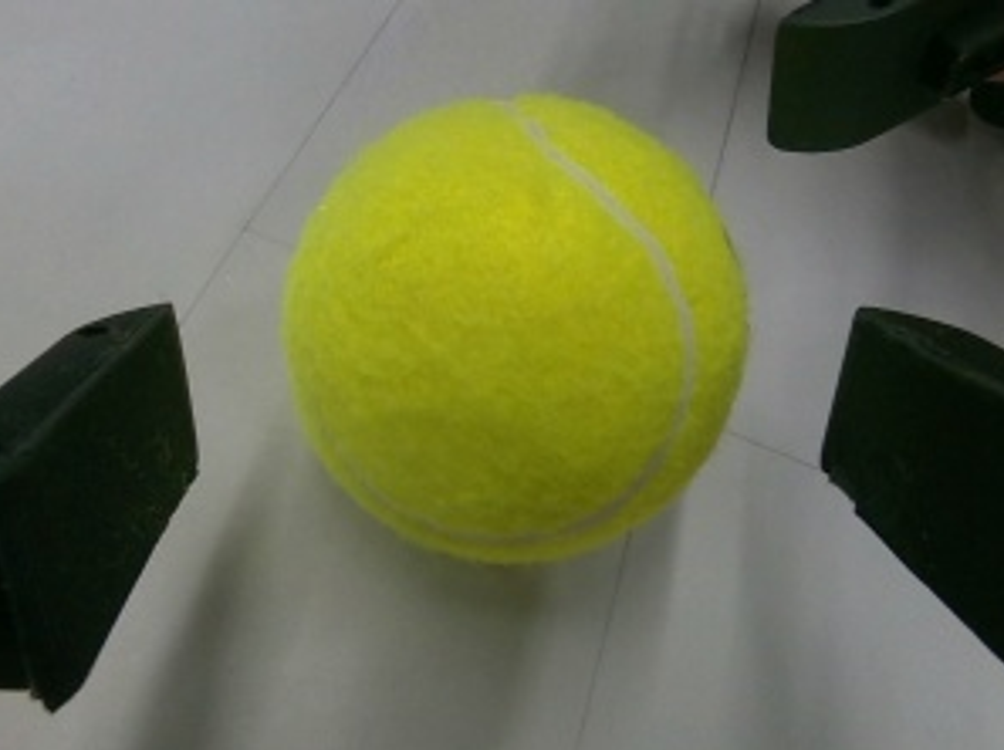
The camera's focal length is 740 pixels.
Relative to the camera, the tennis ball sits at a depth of 0.079 metres.
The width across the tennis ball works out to 0.058 metres.
